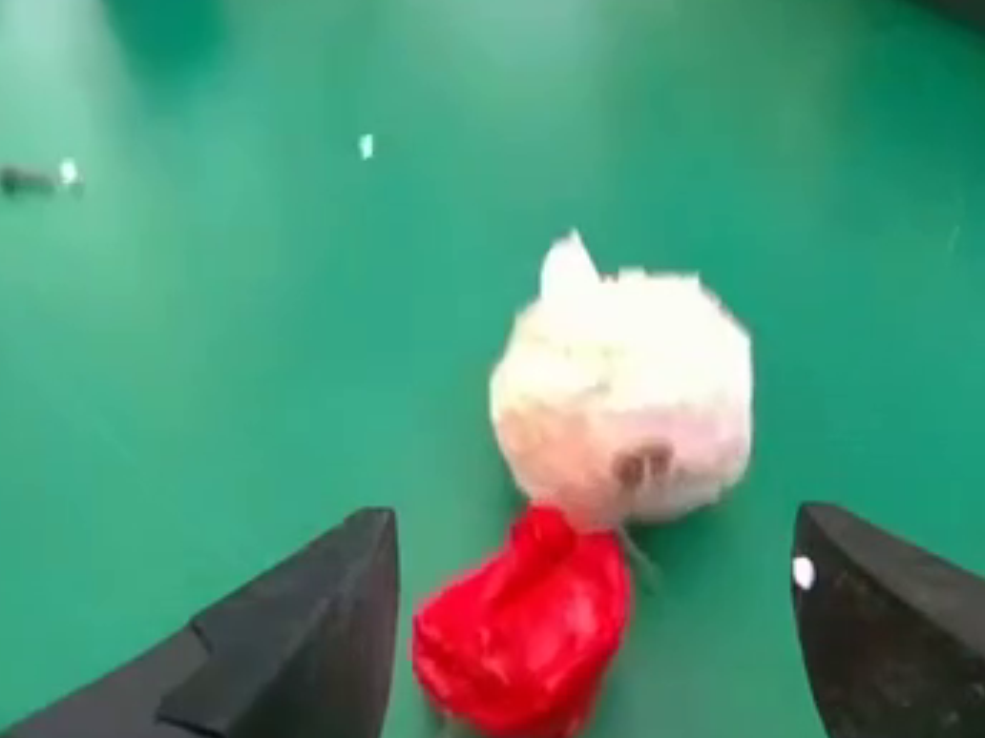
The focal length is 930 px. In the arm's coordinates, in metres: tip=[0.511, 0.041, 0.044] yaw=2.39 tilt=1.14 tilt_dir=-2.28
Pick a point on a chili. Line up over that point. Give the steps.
Chili: at (525, 633)
Where the gripper would land: (601, 669)
Gap right in the picture ≈ -0.010 m
Gap up in the picture ≈ 0.003 m
Picture right, in the arm's axes = (cos(yaw), sin(yaw)) = (cos(2.39), sin(2.39)) = (-0.731, 0.683)
Picture up, in the arm's axes = (-sin(yaw), cos(yaw)) = (-0.683, -0.731)
Move = gap right × picture right + gap up × picture up = -0.010 × (-0.731, 0.683) + 0.003 × (-0.683, -0.731) = (0.005, -0.009) m
New position = tip + move = (0.511, 0.041) + (0.005, -0.009) = (0.516, 0.032) m
Distance to move = √(0.005² + (-0.009)²) = 0.010 m
Lined up before the move (within 0.02 m)? 0.010 < 0.02, so yes
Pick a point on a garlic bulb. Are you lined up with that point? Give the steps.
Garlic bulb: at (622, 396)
Where the gripper would land: (601, 669)
Gap right in the picture ≈ 0.007 m
Gap up in the picture ≈ 0.037 m
Picture right, in the arm's axes = (cos(yaw), sin(yaw)) = (cos(2.39), sin(2.39)) = (-0.731, 0.683)
Picture up, in the arm's axes = (-sin(yaw), cos(yaw)) = (-0.683, -0.731)
Move = gap right × picture right + gap up × picture up = 0.007 × (-0.731, 0.683) + 0.037 × (-0.683, -0.731) = (-0.030, -0.022) m
New position = tip + move = (0.511, 0.041) + (-0.030, -0.022) = (0.481, 0.019) m
Distance to move = √((-0.030)² + (-0.022)²) = 0.037 m
Lined up (within 0.02 m)? 0.037 ≥ 0.02, so no
